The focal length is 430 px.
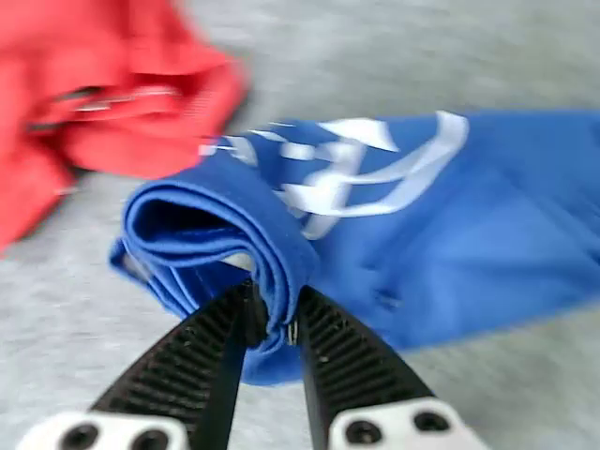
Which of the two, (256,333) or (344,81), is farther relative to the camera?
(344,81)

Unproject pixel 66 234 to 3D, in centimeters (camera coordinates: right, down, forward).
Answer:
(-14.0, 0.8, 26.9)

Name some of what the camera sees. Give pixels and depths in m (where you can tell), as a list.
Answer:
- red shirt (112, 103): 0.233 m
- blue shirt (450, 235)

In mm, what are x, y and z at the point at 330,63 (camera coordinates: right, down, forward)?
(23, -87, 235)

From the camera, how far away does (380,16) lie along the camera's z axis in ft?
0.750

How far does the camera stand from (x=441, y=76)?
232mm

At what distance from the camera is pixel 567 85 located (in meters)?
0.227

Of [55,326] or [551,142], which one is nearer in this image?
[551,142]

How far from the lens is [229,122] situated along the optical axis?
24.6cm

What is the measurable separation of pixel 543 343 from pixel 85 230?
0.953ft

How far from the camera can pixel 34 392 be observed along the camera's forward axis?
0.966 feet

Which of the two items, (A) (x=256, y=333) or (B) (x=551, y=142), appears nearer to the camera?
(A) (x=256, y=333)

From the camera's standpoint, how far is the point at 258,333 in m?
0.124

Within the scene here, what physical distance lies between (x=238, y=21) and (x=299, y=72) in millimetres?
43

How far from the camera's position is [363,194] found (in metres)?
0.212

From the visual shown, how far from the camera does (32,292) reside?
0.279 meters

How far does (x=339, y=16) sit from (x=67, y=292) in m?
0.236

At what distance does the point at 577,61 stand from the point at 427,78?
78 mm
